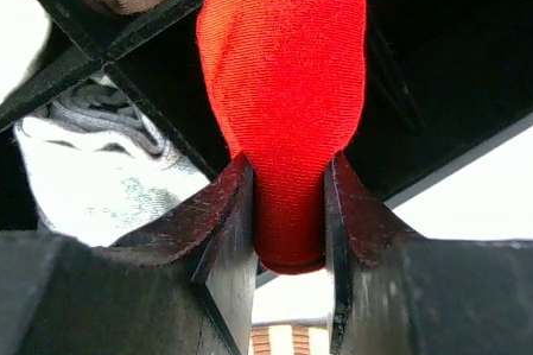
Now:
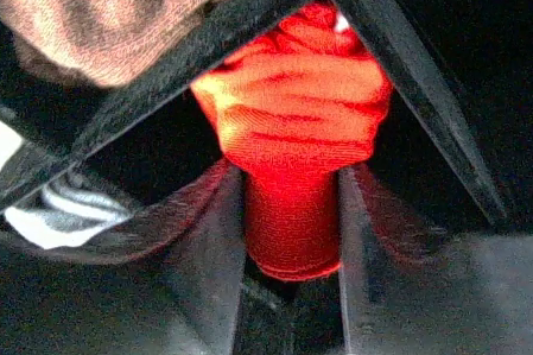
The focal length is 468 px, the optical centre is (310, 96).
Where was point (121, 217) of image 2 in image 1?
[128, 127]
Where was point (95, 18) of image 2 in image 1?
out of view
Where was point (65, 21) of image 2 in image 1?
out of view
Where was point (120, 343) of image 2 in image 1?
on the gripper
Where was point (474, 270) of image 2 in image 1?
on the gripper
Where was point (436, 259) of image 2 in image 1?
on the gripper
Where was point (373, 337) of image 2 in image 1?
on the gripper
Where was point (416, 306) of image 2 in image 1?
on the gripper
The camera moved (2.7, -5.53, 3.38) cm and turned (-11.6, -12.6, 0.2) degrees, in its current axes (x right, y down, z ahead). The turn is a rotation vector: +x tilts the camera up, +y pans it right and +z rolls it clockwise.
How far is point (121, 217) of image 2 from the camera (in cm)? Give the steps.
Match in image 1: (128, 127)
Lens distortion: small
Without the rotation = (128, 127) rotated by (11.6, 12.6, -0.2) degrees = (238, 33)
Shift in y = 33 − 217 = -184 px
Pixels from centre = 33 − 96 = -63 px
Depth = (focal length × move down − pixels from centre × move ahead) / shift = (468 × (-5.53) − (-63) × 3.38) / (-184) = (-2588.04 − (-212.94)) / (-184) = -2375.1 / (-184) = 12.9 cm
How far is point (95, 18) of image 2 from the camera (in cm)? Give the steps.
Match in image 1: out of view, so can't triangulate
Depth by eye ≈ 10.3 cm
